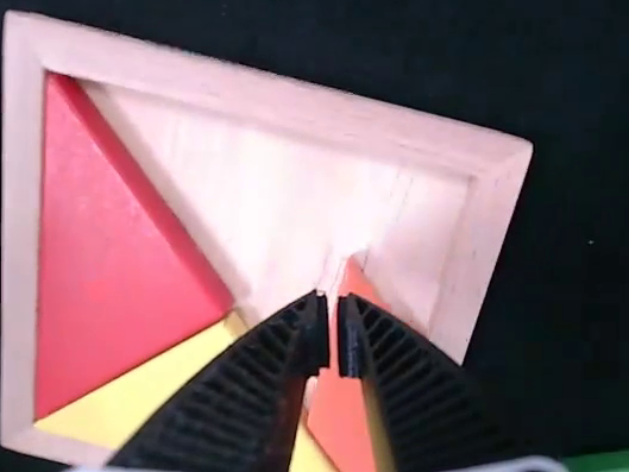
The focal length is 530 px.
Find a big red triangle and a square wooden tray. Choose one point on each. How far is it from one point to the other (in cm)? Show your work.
Big red triangle: pixel (105, 247), depth ≈ 13.6 cm
Square wooden tray: pixel (278, 93), depth ≈ 12.7 cm
Difference in the image plane ≈ 5.8 cm
Depth difference = 13.6 - 12.7 = 0.9 cm
Straight-line distance = sqrt(difference in the image plane^2 + depth difference^2) = sqrt(5.8^2 + 0.9^2) = 5.9 cm
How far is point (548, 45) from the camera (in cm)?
12.4
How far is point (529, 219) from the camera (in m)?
0.136
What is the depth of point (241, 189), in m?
0.136
